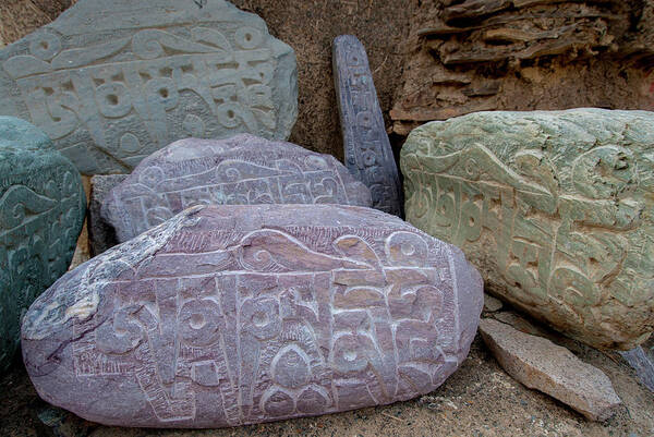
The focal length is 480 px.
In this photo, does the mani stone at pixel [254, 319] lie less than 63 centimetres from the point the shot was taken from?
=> yes
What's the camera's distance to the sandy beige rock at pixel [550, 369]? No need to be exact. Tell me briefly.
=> Around 45 centimetres.
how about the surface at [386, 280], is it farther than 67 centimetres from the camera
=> no
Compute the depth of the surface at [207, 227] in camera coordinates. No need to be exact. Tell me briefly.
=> Estimated at 42 centimetres.
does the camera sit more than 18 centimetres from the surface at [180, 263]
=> yes
